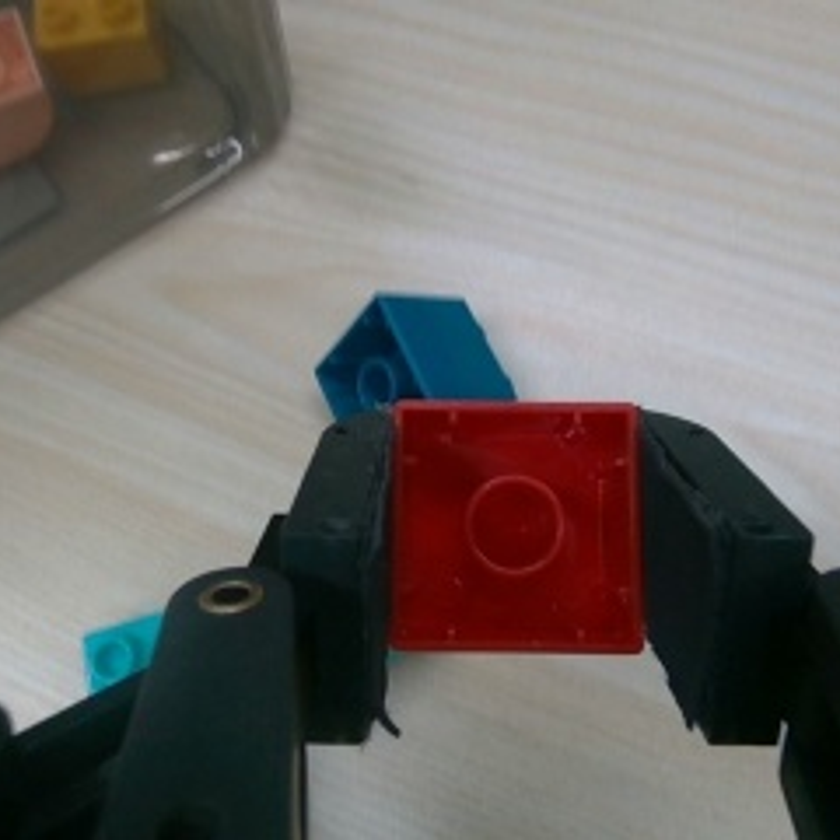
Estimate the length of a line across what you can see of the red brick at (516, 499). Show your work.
True size ≈ 3.0 cm
Opposite edges: (516, 404), (516, 649)
Apparent size = 649 − 404 = 245 px
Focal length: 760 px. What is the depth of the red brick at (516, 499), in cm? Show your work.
Depth = focal length × true size ÷ apparent size = 760 × 3.0 ÷ 245 = 9.3 cm
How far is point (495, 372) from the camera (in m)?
0.184
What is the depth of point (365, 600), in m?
0.074
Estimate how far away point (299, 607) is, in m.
0.073
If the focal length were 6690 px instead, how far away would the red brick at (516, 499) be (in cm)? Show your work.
Depth = focal length × true size ÷ apparent size = 6690 × 3.0 ÷ 245 = 81.9 cm
